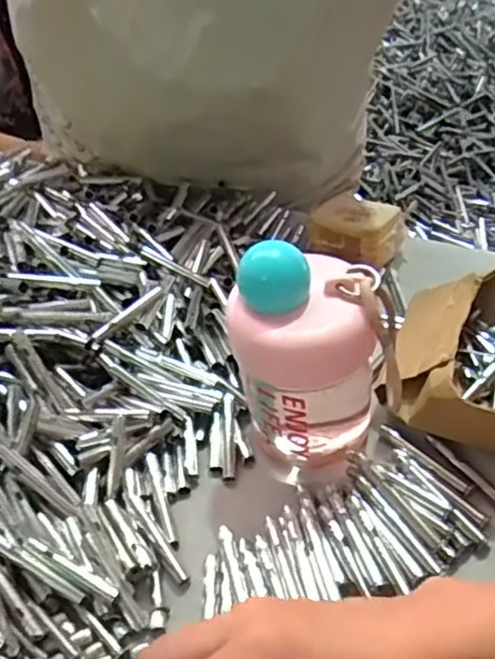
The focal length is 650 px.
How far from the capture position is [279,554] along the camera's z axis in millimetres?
383

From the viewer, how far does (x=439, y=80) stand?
1.077 meters

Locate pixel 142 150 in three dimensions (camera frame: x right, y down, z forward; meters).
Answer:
(-0.104, -0.180, 0.687)

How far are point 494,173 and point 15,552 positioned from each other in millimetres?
959

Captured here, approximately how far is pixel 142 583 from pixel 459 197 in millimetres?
830

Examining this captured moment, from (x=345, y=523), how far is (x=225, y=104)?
370 millimetres

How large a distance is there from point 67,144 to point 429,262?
0.413m

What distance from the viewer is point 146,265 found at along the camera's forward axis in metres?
0.572

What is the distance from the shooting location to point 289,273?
0.374 meters

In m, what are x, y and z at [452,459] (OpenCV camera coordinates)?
(0.141, 0.090, 0.430)

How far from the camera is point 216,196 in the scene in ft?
2.387

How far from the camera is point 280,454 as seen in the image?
0.452 m

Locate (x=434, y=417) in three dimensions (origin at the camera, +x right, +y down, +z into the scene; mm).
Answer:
(123, 58, 414)

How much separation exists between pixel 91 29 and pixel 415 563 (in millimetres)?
488

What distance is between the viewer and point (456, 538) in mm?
386

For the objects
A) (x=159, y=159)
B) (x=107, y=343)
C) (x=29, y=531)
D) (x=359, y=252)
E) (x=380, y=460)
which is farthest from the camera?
(x=159, y=159)

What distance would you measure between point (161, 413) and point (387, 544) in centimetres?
18.4

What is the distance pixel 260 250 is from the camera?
0.384 metres

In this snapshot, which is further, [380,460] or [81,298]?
[81,298]

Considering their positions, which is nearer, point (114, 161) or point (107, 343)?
point (107, 343)

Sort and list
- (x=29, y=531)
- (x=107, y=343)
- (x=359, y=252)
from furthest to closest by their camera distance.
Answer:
(x=359, y=252), (x=107, y=343), (x=29, y=531)

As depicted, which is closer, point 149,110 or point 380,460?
point 380,460

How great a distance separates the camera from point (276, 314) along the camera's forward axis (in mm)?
378
